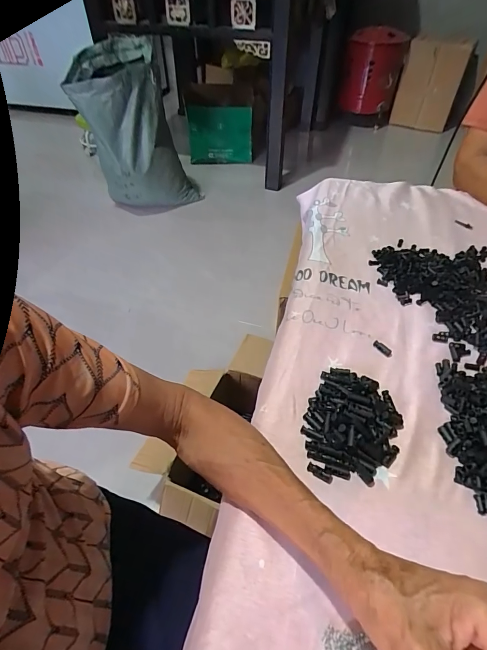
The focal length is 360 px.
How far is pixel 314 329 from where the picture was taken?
0.495 meters

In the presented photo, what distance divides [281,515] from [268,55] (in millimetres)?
1516

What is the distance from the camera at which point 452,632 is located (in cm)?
19.3

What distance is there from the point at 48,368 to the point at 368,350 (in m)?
0.370

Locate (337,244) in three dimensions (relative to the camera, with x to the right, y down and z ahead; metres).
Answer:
(0.168, -0.143, 0.642)

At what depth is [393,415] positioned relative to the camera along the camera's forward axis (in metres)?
0.394

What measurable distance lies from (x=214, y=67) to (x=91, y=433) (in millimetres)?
1863

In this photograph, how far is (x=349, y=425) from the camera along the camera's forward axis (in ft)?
1.245

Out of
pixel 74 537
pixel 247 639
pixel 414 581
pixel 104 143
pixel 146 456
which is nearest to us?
pixel 414 581

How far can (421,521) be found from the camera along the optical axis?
1.101ft

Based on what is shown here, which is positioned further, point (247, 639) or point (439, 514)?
point (439, 514)

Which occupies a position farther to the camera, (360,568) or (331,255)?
(331,255)

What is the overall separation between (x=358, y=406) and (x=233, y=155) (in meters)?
1.723

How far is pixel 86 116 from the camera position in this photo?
4.205ft

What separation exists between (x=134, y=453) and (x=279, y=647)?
0.562m

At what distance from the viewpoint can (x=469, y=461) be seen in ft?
1.175

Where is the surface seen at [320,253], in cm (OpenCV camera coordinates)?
(13.1, -12.3, 61.3)

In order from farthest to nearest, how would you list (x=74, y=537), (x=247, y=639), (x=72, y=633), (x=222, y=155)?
(x=222, y=155) → (x=74, y=537) → (x=72, y=633) → (x=247, y=639)

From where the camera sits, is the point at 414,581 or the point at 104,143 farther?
the point at 104,143

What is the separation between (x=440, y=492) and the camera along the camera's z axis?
35.2 cm

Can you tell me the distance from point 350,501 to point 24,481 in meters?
0.297

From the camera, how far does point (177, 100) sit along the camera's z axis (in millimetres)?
2110

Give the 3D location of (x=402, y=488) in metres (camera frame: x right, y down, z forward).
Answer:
(0.157, 0.162, 0.355)
